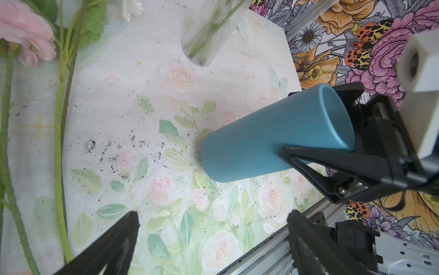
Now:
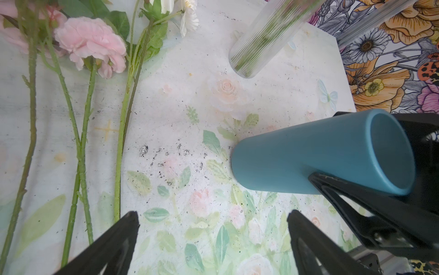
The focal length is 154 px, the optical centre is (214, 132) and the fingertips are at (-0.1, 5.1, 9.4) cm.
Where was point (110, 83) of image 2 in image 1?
[38, 73]
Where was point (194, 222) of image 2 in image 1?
[156, 212]
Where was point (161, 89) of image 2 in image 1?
[106, 78]
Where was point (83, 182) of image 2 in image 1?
[8, 187]
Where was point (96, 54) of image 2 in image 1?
[9, 37]
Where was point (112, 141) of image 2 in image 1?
[48, 139]
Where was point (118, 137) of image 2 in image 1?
[54, 134]
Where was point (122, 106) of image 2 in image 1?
[56, 98]
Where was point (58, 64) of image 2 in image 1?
out of view
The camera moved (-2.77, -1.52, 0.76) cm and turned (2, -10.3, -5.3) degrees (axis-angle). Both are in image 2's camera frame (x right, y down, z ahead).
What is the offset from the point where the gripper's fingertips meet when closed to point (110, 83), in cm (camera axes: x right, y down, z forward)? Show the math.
In image 1: (38, 73)
Lens distortion: small, but non-square pixels can throw off triangulation
Depth by eye ≈ 25.3 cm
Right of the camera ≈ -17.0 cm
Down from the camera ≈ -7.5 cm
From the fingertips = (right, down, depth) − fingertips = (-17.0, -7.5, 25.3) − (-0.1, 5.1, 9.4) = (-16.9, -12.6, 15.9) cm
Between the fingers? no
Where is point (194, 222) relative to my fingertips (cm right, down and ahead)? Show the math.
In image 1: (156, 212)
Lens distortion: small
Without the rotation = (156, 212) rotated by (-2, 10.3, 5.3) degrees = (178, 210)
Disparity in x = 178 − 194 = -16 px
Pixels from centre = 178 − 214 = -36 px
Depth = (focal length × move right − pixels from centre × move ahead) ÷ disparity = (154 × (-2.77) − (-36) × 0.76) ÷ (-16) = (-426.58 − (-27.36)) ÷ (-16) = -399.22 ÷ (-16) = 25.0 cm
Right of the camera ≈ -3.1 cm
Down from the camera ≈ 13.6 cm
From the fingertips = (right, down, depth) − fingertips = (-3.1, 13.6, 25.0) − (-0.1, 5.1, 9.4) = (-3.0, 8.5, 15.6) cm
Between the fingers? no
